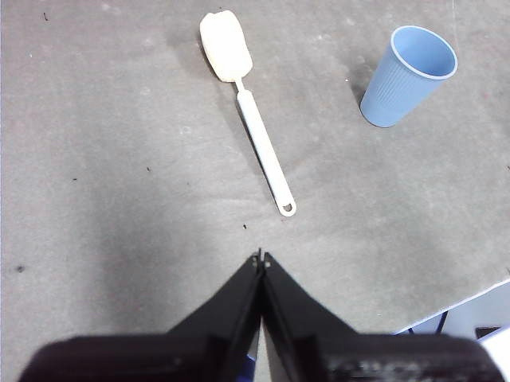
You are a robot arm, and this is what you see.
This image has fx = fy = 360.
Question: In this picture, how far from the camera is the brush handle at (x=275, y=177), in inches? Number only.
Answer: 15.9

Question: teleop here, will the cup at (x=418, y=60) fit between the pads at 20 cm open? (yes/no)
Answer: yes

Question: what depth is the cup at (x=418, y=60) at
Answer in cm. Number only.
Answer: 44.9

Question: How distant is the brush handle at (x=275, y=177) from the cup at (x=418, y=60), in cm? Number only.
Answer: 23.5

